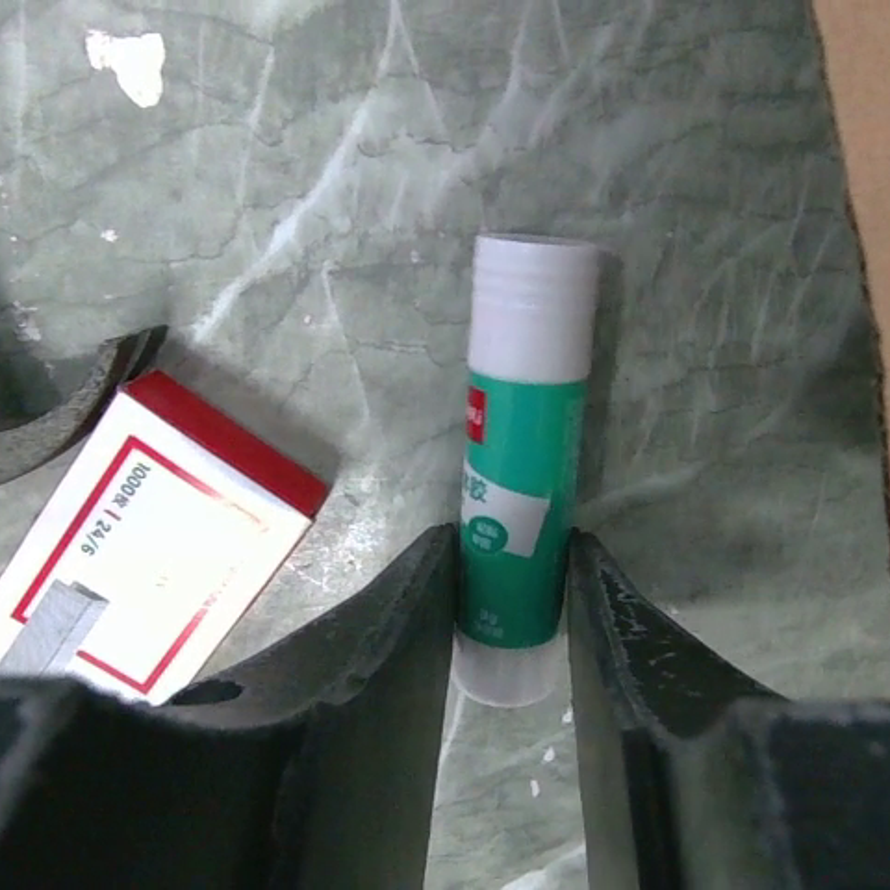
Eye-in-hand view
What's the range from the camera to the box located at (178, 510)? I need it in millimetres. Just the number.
133

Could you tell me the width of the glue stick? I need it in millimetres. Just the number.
19

